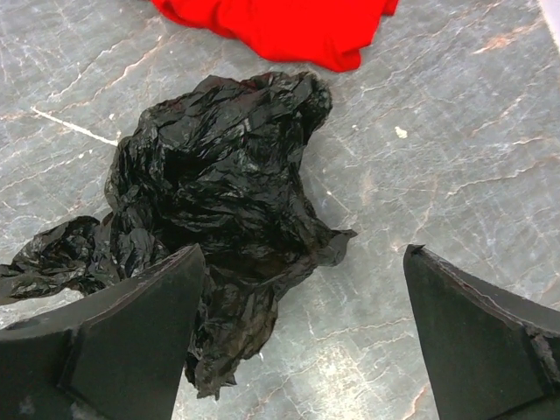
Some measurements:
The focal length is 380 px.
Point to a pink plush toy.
This image doesn't seem to have a pink plush toy in it.

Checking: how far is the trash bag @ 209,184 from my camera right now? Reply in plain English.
Maybe 20.8 cm.

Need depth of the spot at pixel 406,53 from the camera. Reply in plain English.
About 28.5 cm.

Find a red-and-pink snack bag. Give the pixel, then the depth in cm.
I can't tell, because I don't see any red-and-pink snack bag.

